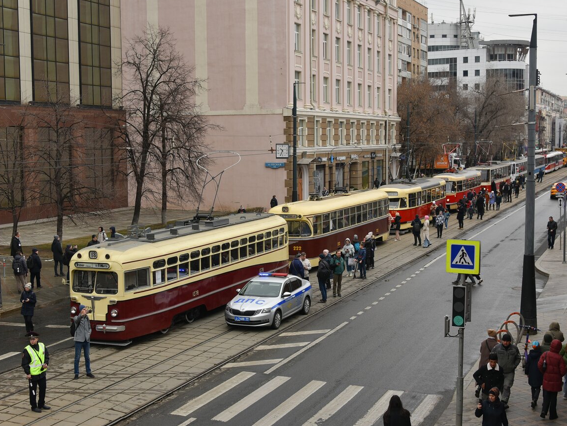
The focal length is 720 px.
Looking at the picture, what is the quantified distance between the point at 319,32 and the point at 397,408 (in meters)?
50.4

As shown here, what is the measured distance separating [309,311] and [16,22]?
3256 cm

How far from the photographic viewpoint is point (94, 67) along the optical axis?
53392 mm

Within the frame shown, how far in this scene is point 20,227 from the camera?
45555mm

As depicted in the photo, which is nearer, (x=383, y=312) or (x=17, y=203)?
(x=383, y=312)

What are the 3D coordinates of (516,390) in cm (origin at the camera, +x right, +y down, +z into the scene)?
(489, 373, 1513)

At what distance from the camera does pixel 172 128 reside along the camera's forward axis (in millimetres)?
43852

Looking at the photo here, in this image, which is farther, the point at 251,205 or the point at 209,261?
the point at 251,205

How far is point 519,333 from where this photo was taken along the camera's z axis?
1790 cm

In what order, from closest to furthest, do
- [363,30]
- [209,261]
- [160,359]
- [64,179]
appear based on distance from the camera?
[160,359] < [209,261] < [64,179] < [363,30]

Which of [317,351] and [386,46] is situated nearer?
[317,351]

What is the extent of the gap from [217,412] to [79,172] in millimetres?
31394

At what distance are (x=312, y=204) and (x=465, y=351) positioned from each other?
13870 millimetres

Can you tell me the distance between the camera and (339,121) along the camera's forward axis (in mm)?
62143

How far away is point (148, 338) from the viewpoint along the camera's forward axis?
65.6 ft

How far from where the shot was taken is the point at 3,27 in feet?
147

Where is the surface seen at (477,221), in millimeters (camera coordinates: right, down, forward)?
(13346, 560, 49753)

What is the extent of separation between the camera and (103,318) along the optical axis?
18727 mm

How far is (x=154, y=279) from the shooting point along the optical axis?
64.0 ft

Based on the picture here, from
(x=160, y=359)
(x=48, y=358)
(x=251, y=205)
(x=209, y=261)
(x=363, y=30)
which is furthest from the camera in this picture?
(x=363, y=30)

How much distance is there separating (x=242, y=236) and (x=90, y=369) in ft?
28.1

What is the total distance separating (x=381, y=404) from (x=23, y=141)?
106ft

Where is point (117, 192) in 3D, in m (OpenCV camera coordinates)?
(-12.71, -1.57, 55.41)
